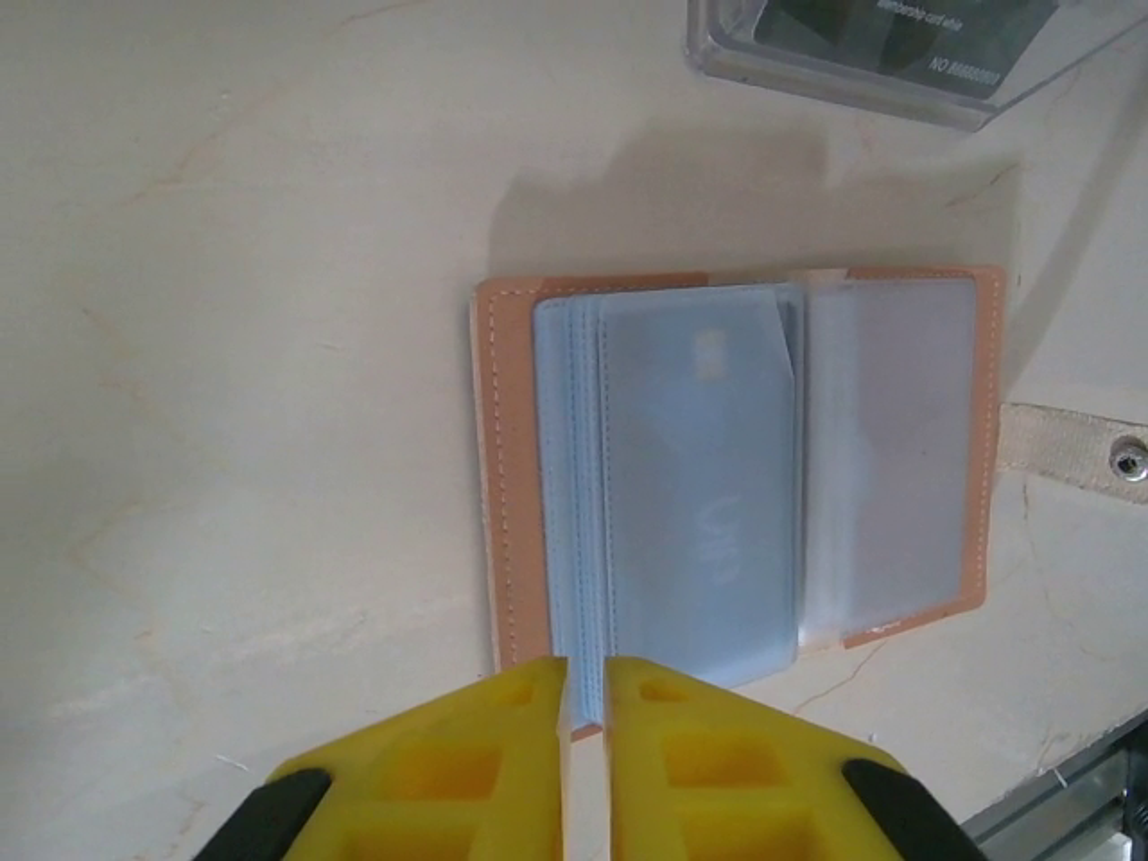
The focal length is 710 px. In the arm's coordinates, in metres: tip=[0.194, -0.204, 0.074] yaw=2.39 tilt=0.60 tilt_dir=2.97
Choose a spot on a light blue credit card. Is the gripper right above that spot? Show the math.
Light blue credit card: pixel (700, 485)
Spot straight below the gripper: (441, 567)
Error right in the picture ≈ 0.054 m
Error up in the picture ≈ 0.014 m
Picture right, in the arm's axes = (cos(yaw), sin(yaw)) = (cos(2.39), sin(2.39)) = (-0.731, 0.683)
Picture up, in the arm's axes = (-sin(yaw), cos(yaw)) = (-0.683, -0.731)
Move = error right × picture right + error up × picture up = 0.054 × (-0.731, 0.683) + 0.014 × (-0.683, -0.731) = (-0.049, 0.027) m
Target = tip + move = (0.194, -0.204) + (-0.049, 0.027) = (0.145, -0.177) m
Length of the move = √((-0.049)² + 0.027²) = 0.056 m
Lined up (within 0.02 m)? 0.056 ≥ 0.02, so no
